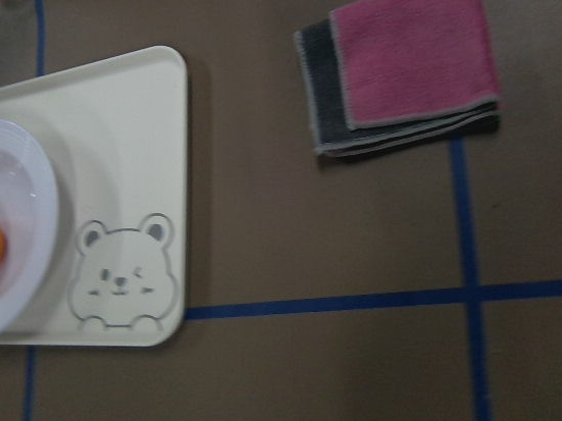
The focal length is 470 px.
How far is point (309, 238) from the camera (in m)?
0.364
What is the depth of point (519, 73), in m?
0.325
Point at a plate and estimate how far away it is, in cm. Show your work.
Pixel: (3, 174)
Edge pixels: (5, 120), (5, 327)
Span in pixels = 327 − 120 = 207 px
True span ≈ 20.0 cm
Distance = focal length × true span ÷ span in pixels = 470 × 20.0 ÷ 207 = 45.4 cm
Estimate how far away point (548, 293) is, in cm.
30.0
